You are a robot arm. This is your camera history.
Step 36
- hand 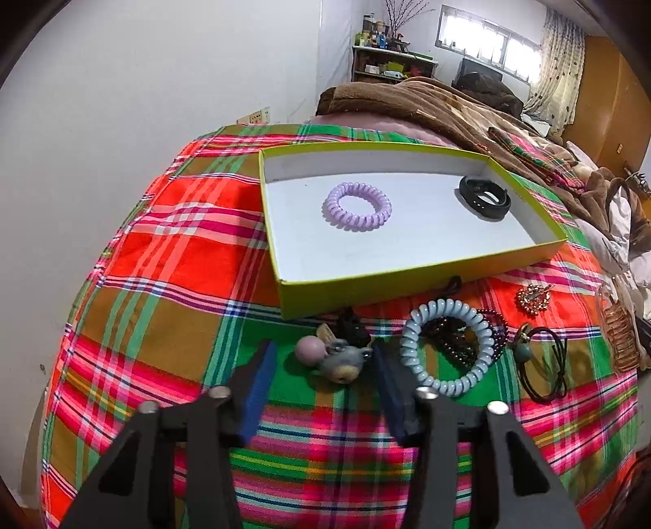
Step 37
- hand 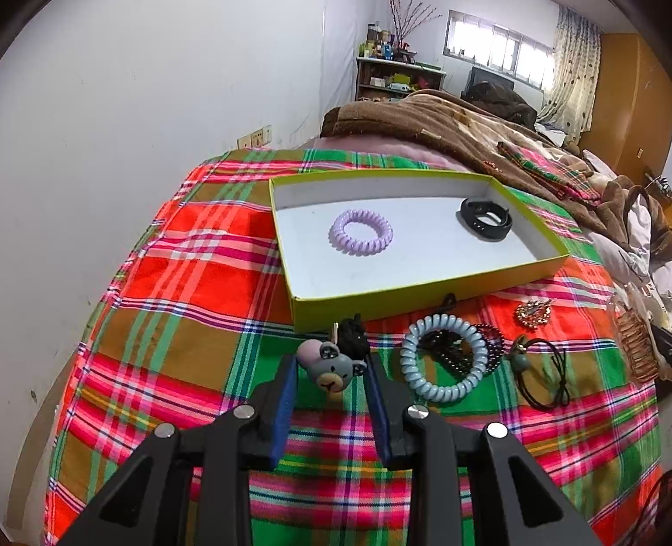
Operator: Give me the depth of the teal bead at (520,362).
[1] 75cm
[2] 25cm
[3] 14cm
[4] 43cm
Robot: [3] 14cm
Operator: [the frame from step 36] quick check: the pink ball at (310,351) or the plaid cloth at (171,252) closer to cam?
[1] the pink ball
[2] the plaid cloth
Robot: [1] the pink ball
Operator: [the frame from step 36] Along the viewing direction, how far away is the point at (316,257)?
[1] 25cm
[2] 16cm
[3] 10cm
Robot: [2] 16cm
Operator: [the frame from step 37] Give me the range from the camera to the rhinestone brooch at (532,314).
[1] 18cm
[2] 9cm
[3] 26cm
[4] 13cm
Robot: [1] 18cm
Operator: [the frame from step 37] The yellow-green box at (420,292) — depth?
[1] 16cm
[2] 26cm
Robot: [1] 16cm
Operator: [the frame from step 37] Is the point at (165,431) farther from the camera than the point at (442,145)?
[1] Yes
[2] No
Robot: [2] No
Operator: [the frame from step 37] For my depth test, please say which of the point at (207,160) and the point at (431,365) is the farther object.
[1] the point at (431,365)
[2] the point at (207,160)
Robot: [2] the point at (207,160)
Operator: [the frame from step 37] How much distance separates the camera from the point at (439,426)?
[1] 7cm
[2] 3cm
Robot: [1] 7cm
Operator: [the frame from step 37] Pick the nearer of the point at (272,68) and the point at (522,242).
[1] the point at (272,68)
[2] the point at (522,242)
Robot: [2] the point at (522,242)
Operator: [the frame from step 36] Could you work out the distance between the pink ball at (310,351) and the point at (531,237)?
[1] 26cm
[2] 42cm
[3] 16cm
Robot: [1] 26cm
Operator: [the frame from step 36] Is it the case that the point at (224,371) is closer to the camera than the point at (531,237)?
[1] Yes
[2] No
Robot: [1] Yes
